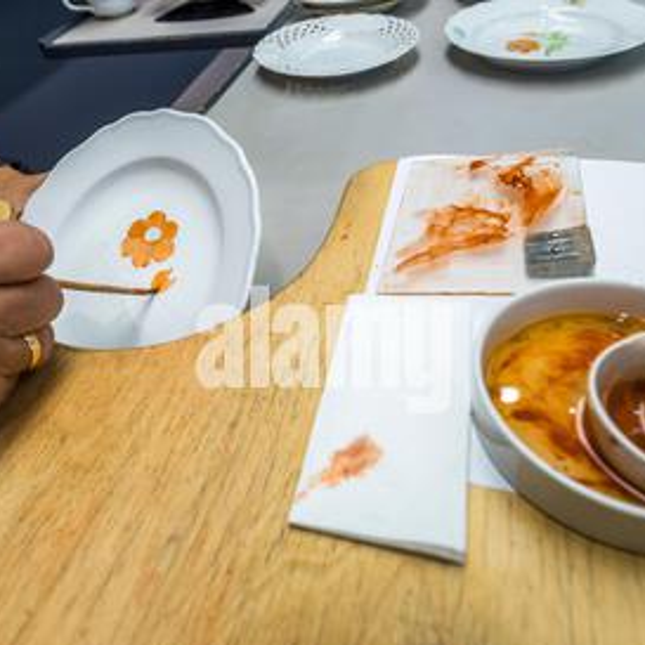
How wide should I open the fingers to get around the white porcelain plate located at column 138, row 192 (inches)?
6 inches

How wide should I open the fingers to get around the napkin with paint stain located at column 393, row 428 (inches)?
3 inches

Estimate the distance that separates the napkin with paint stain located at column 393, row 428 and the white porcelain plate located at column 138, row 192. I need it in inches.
11 inches

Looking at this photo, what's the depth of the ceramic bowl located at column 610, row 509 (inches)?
11 inches

